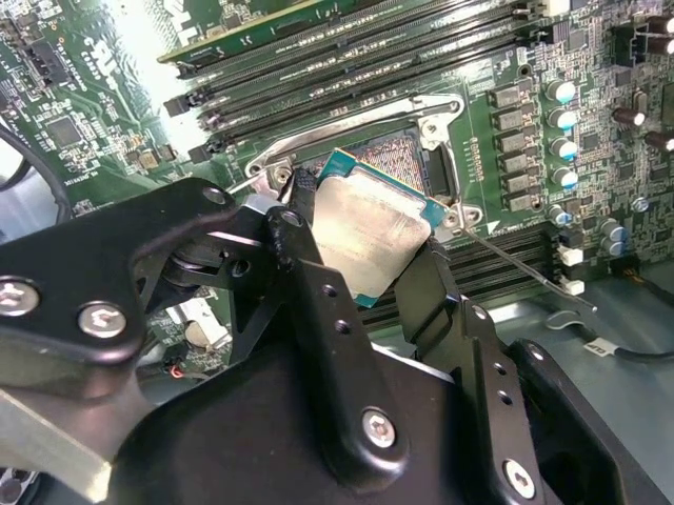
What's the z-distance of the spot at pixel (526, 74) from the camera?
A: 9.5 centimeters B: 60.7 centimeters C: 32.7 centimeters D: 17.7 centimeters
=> D
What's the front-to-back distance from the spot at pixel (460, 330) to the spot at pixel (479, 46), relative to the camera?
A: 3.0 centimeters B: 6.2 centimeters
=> B
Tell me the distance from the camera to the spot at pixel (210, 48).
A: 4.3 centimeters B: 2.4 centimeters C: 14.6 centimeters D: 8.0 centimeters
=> C
